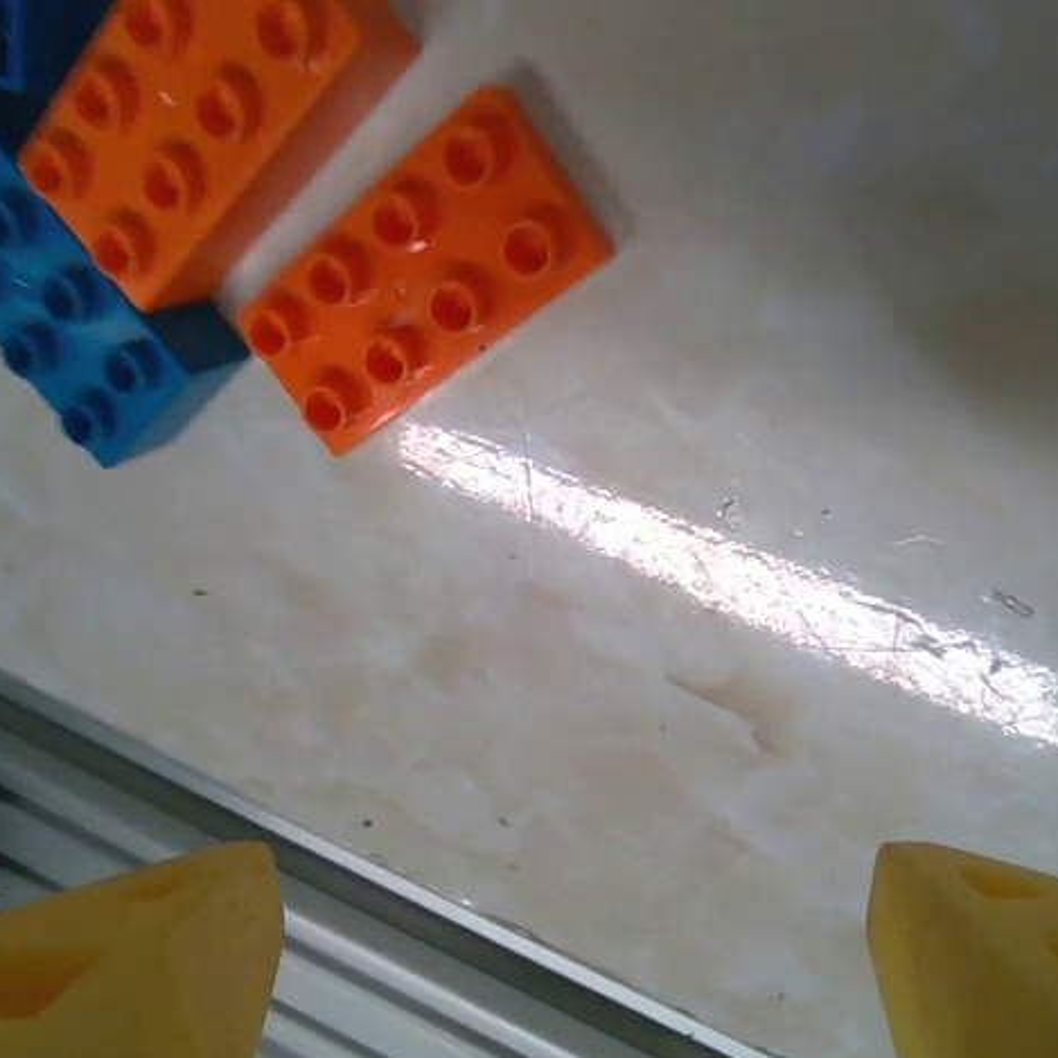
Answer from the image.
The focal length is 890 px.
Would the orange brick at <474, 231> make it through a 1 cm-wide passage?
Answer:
No.
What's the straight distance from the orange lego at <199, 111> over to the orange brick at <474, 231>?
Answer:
4.5 cm.
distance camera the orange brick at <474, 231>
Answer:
14.0 cm.
